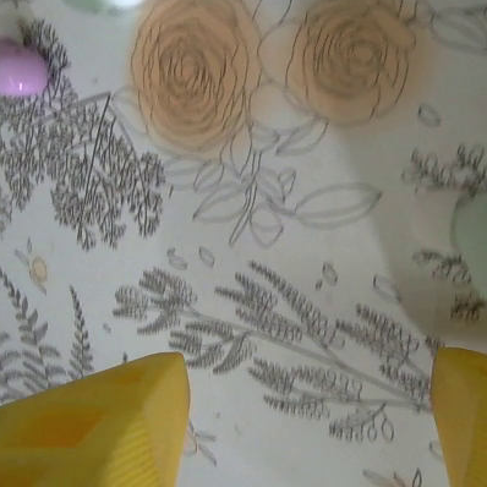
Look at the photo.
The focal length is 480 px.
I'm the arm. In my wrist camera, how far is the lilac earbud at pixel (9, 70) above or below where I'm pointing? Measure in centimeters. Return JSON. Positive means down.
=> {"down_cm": -4.7}
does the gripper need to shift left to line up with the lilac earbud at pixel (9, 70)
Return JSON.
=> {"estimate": true}
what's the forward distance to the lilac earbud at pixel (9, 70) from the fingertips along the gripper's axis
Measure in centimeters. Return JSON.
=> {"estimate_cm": 6.5}
